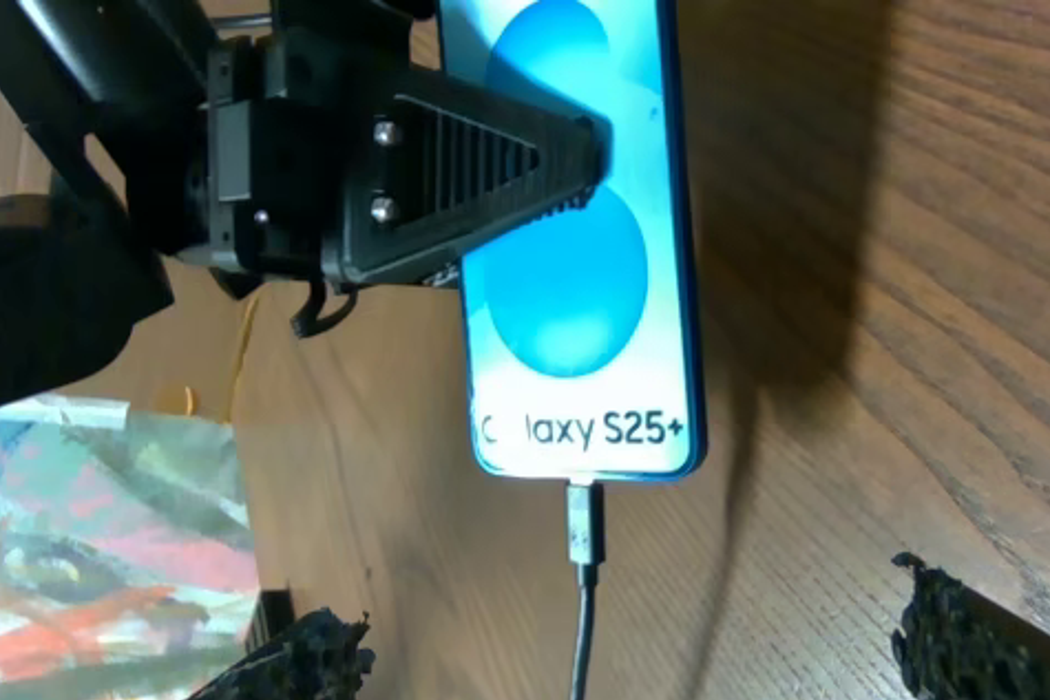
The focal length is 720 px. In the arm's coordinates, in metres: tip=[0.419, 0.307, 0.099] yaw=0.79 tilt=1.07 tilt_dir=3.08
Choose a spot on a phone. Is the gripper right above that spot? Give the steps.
Phone: at (580, 285)
Spot straight below the gripper: (967, 639)
Offset right in the picture: about -0.060 m
Offset up in the picture: about 0.088 m
Picture right, in the arm's axes = (cos(yaw), sin(yaw)) = (cos(0.79), sin(0.79)) = (0.704, 0.710)
Picture up, in the arm's axes = (-sin(yaw), cos(yaw)) = (-0.710, 0.704)
Move = offset right * picture right + offset up * picture up = -0.060 * (0.704, 0.710) + 0.088 * (-0.710, 0.704) = (-0.105, 0.019) m
New position = tip + move = (0.419, 0.307) + (-0.105, 0.019) = (0.314, 0.326) m
Length of the move = sqrt((-0.105)^2 + 0.019^2) = 0.107 m
Lined up (within 0.02 m)? 0.107 >= 0.02, so no
